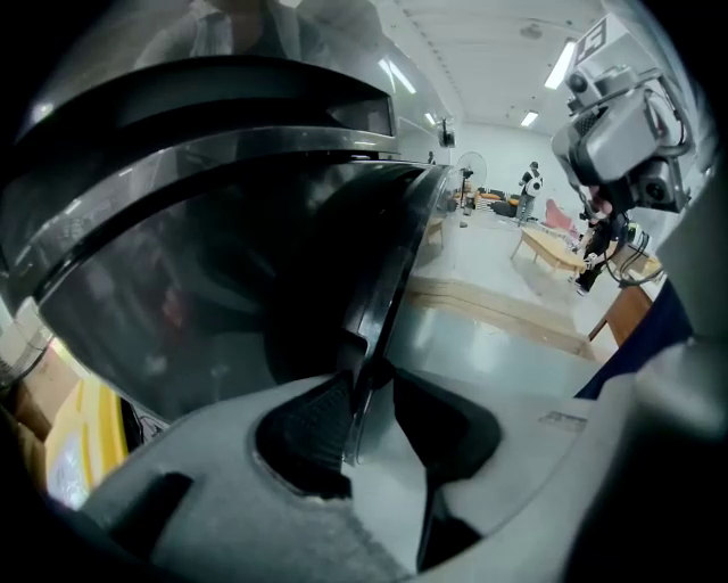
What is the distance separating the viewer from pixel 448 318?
94.2 centimetres

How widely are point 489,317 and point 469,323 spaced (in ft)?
0.761

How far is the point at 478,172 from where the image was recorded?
8.327ft

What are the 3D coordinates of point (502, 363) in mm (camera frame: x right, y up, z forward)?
(644, -355, 664)

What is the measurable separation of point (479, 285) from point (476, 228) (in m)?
2.160

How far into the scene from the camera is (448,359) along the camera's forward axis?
0.731 meters

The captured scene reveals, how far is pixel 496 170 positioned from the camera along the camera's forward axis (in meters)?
3.573

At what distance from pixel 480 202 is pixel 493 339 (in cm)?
526.2

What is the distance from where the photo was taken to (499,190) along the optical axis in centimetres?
395.9

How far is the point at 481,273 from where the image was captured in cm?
174.2

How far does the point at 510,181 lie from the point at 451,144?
18.801 feet

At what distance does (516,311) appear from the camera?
3.392 ft

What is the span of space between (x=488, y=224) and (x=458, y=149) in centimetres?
263.3

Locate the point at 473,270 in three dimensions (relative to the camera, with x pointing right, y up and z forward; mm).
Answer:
(1229, 228, 1808)

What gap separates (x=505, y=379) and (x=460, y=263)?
1620 millimetres

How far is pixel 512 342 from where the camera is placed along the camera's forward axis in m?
0.753

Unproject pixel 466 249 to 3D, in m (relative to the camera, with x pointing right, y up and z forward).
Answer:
(1.431, 0.581, 2.255)

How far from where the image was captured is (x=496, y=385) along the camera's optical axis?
58.7 cm
